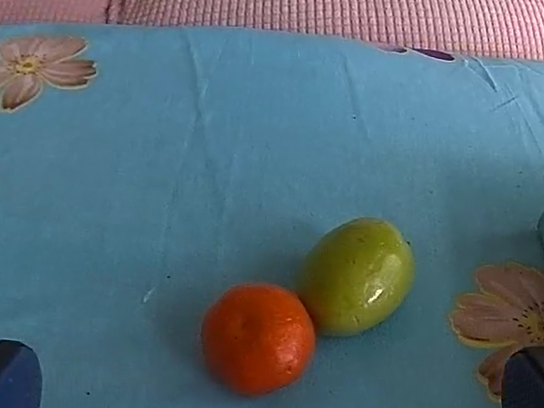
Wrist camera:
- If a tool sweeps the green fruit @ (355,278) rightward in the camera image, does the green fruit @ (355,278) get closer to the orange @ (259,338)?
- no
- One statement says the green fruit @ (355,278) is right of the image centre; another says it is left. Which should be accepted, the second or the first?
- the first
